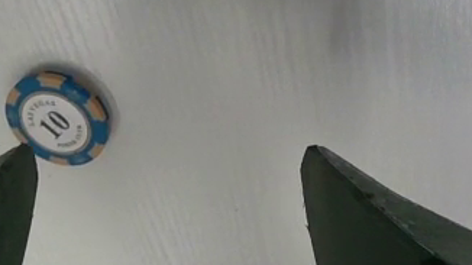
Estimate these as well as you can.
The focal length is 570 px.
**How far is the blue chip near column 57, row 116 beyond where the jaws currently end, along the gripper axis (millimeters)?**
About 42 millimeters

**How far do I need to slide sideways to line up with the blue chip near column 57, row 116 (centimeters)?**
4.2 centimeters left

